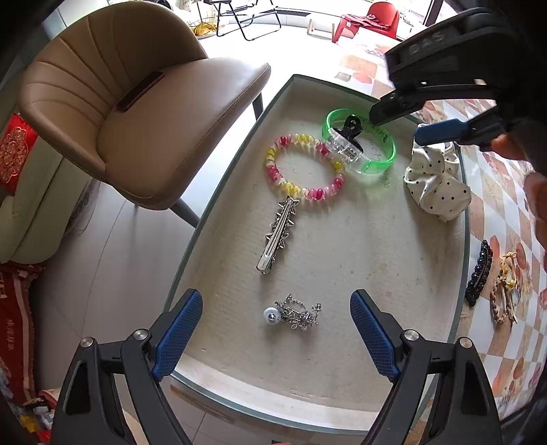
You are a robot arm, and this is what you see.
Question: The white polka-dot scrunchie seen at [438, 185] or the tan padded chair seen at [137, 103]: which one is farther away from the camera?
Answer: the tan padded chair

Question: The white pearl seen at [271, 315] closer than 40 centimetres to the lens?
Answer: yes

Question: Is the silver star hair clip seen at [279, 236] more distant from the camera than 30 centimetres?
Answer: no

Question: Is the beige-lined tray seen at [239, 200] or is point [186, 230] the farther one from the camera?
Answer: point [186, 230]

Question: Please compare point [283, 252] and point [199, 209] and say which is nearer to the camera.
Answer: point [283, 252]

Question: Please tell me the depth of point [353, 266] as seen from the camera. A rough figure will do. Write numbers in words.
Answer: sixteen centimetres

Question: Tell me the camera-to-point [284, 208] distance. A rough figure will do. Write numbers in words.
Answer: sixteen centimetres

